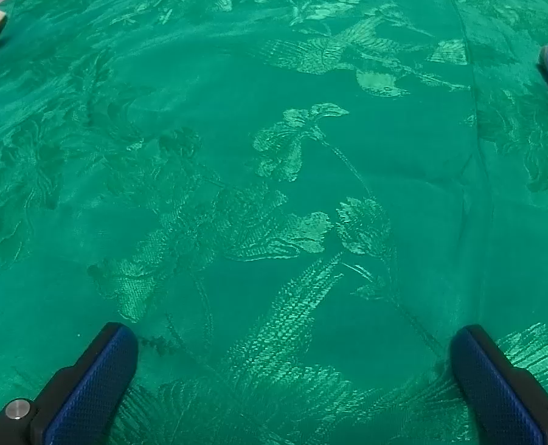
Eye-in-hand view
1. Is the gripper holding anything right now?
No, the fingers are open with nothing held between them.
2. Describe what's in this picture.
A shiny green fabric with a woven floral and leaf pattern fills the view, with two blue and black gripper fingers at the bottom corners.
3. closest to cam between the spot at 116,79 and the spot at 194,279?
spot at 194,279
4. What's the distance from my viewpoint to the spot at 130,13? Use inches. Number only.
10.5
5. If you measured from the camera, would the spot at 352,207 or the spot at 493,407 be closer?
spot at 493,407
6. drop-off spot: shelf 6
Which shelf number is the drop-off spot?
The drop-off spot is shelf 6.
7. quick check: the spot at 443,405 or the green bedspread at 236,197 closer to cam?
spot at 443,405
